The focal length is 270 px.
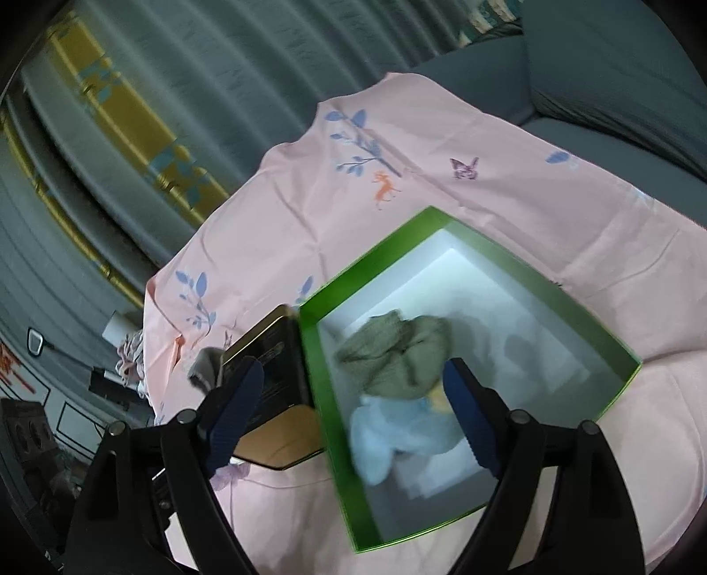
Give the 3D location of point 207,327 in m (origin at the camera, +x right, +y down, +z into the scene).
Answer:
(-0.405, 0.105, 0.665)

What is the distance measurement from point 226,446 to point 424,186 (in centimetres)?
46.7

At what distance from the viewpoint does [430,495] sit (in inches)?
6.50

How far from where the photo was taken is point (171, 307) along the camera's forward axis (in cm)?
66.2

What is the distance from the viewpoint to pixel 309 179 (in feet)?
1.830

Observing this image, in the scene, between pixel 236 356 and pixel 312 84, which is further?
pixel 312 84

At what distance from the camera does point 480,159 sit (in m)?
0.396

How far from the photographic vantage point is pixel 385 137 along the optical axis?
473 millimetres

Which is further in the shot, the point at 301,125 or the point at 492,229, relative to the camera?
the point at 301,125

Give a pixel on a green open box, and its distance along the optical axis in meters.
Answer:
(318, 367), 0.256 meters

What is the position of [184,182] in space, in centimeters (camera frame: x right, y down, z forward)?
(-66.6, -41.7, 85.0)

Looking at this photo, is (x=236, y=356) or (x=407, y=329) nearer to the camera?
(x=407, y=329)

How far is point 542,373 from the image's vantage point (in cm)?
17.6

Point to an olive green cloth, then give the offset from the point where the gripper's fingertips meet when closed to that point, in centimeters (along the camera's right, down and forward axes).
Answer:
[393,354], offset (2.2, 0.3, 3.2)

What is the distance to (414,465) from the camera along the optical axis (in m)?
0.190

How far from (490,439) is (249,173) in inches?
42.09

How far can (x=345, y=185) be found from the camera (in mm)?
537

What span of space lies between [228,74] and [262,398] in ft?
3.470

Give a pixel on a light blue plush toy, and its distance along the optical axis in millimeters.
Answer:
(393, 429), 155 millimeters

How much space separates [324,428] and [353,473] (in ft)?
0.139
